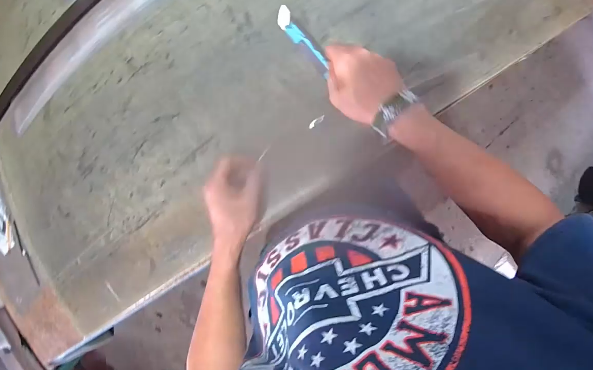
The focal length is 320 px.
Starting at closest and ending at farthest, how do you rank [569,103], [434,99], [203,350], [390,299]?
[390,299]
[203,350]
[434,99]
[569,103]

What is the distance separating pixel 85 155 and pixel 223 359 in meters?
0.442

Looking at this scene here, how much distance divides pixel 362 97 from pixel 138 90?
1.318 feet

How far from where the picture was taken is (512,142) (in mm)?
1218

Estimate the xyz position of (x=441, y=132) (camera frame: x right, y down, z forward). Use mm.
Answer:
(152, -54, 306)

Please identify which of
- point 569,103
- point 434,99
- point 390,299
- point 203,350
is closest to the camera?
point 390,299

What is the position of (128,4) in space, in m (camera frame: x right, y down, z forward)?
(-0.338, -0.324, 0.468)

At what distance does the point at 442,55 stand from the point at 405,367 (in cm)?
48.8

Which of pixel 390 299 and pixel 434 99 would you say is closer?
pixel 390 299

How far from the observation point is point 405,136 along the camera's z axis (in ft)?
1.054

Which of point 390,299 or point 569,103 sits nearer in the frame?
point 390,299

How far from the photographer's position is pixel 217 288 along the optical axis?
411 millimetres

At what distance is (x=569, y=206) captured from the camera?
1.297 metres

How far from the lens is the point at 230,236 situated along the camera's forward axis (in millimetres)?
422

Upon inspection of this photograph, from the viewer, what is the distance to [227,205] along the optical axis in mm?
424

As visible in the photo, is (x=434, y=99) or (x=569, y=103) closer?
(x=434, y=99)

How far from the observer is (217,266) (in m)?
0.418

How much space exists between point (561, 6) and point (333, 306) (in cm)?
73.9

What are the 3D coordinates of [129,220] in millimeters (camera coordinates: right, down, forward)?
(-311, 69, 526)

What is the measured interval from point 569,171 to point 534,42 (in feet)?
4.217

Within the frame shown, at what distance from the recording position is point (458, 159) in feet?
0.998

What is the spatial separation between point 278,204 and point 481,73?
16.70 inches

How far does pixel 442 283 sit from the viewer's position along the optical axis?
8.95 inches
